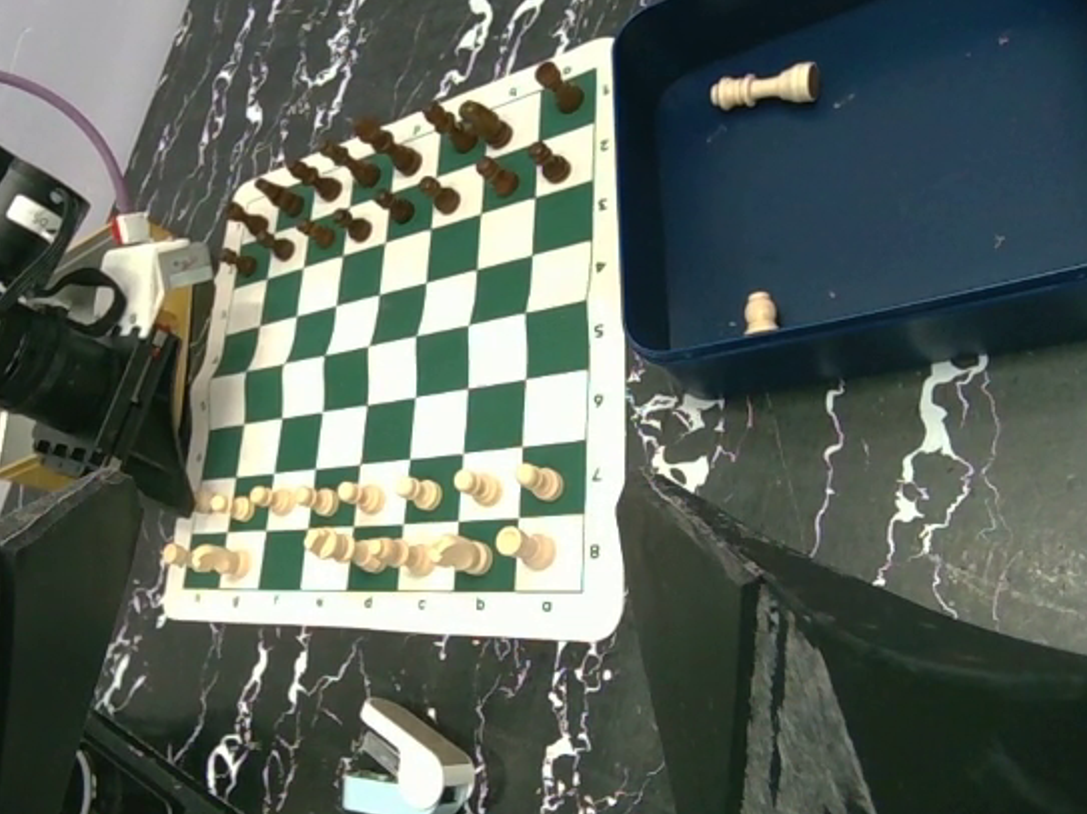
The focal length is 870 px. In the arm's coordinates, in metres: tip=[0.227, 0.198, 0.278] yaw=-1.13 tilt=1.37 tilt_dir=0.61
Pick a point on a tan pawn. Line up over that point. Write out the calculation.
Tan pawn: at (519, 545)
Where the gripper would land: (817, 653)
Error right in the image ≈ -0.116 m
Error up in the image ≈ 0.058 m
Image right, in the arm's axes = (cos(yaw), sin(yaw)) = (cos(-1.13), sin(-1.13)) = (0.427, -0.904)
Image up, in the arm's axes = (-sin(yaw), cos(yaw)) = (0.904, 0.427)
Move = error right × image right + error up × image up = -0.116 × (0.427, -0.904) + 0.058 × (0.904, 0.427) = (0.003, 0.130) m
Goal = tip + move = (0.227, 0.198) + (0.003, 0.130) = (0.230, 0.328) m
Distance to move = √(0.003² + 0.130²) = 0.130 m
Lined up to begin with (within 0.02 m)? 0.130 ≥ 0.02, so no
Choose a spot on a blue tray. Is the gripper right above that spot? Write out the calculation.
Blue tray: at (937, 209)
Where the gripper would land: (817, 653)
Error right in the image ≈ 0.083 m
Error up in the image ≈ 0.171 m
Image right, in the arm's axes = (cos(yaw), sin(yaw)) = (cos(-1.13), sin(-1.13)) = (0.427, -0.904)
Image up, in the arm's axes = (-sin(yaw), cos(yaw)) = (0.904, 0.427)
Move = error right × image right + error up × image up = 0.083 × (0.427, -0.904) + 0.171 × (0.904, 0.427) = (0.190, -0.002) m
Goal = tip + move = (0.227, 0.198) + (0.190, -0.002) = (0.417, 0.196) m
Distance to move = √(0.190² + (-0.002)²) = 0.190 m
Lined up (within 0.02 m)? 0.190 ≥ 0.02, so no
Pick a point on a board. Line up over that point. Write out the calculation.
Board: at (413, 351)
Where the gripper would land: (817, 653)
Error right in the image ≈ -0.191 m
Error up in the image ≈ 0.191 m
Image right, in the arm's axes = (cos(yaw), sin(yaw)) = (cos(-1.13), sin(-1.13)) = (0.427, -0.904)
Image up, in the arm's axes = (-sin(yaw), cos(yaw)) = (0.904, 0.427)
Move = error right × image right + error up × image up = -0.191 × (0.427, -0.904) + 0.191 × (0.904, 0.427) = (0.091, 0.254) m
Goal = tip + move = (0.227, 0.198) + (0.091, 0.254) = (0.318, 0.452) m
Distance to move = √(0.091² + 0.254²) = 0.270 m
Lined up to begin with (within 0.02 m)? 0.270 ≥ 0.02, so no
